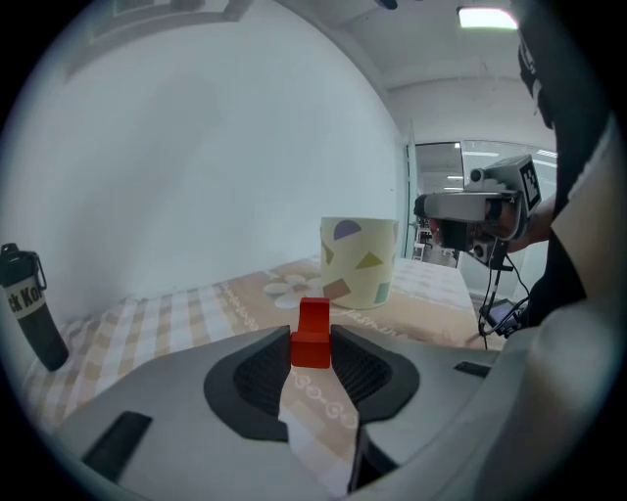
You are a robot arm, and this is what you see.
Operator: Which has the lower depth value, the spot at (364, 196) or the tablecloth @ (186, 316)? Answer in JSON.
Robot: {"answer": "tablecloth @ (186, 316)"}
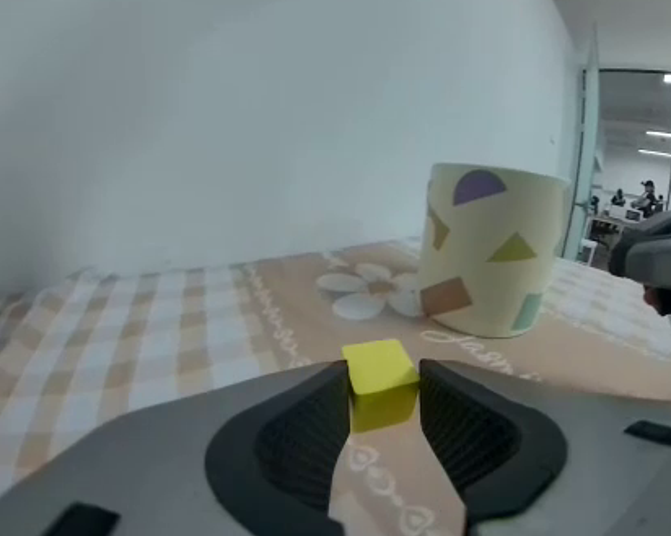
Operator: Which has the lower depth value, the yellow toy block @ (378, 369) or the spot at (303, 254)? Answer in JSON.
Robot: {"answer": "yellow toy block @ (378, 369)"}
